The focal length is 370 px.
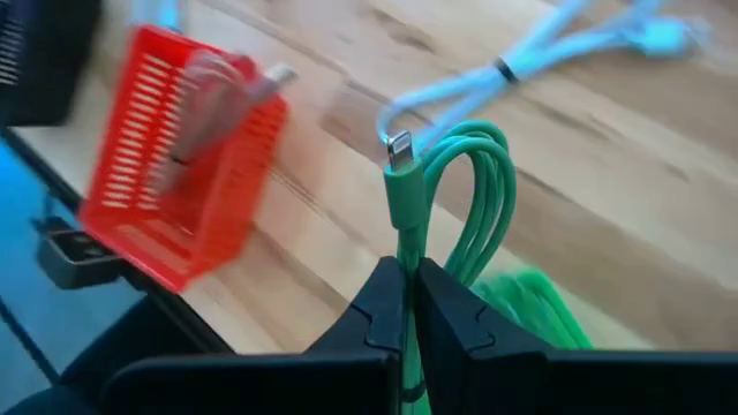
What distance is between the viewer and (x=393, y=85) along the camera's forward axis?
0.25 meters

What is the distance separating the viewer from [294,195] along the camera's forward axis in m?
0.27

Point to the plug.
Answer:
(397,150)

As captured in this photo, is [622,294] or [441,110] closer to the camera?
[622,294]

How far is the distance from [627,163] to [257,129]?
219mm

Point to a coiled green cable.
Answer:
(492, 198)

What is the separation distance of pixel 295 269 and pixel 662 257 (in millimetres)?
224

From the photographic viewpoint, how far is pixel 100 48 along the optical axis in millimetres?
350

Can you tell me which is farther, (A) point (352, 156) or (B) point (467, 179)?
(A) point (352, 156)

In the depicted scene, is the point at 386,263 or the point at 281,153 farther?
the point at 281,153

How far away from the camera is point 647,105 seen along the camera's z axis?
0.641 ft

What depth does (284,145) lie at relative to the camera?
27.7cm

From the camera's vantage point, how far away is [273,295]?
0.920 feet

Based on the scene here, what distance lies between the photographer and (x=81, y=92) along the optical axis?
0.36 meters

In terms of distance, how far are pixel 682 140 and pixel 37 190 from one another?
1.785ft

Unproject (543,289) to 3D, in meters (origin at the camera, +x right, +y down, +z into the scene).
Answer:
(0.090, 0.043, 0.199)

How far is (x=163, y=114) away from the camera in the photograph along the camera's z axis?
28.9 cm

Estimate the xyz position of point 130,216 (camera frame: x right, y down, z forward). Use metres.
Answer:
(-0.192, 0.005, 0.292)

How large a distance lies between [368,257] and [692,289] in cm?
17.9
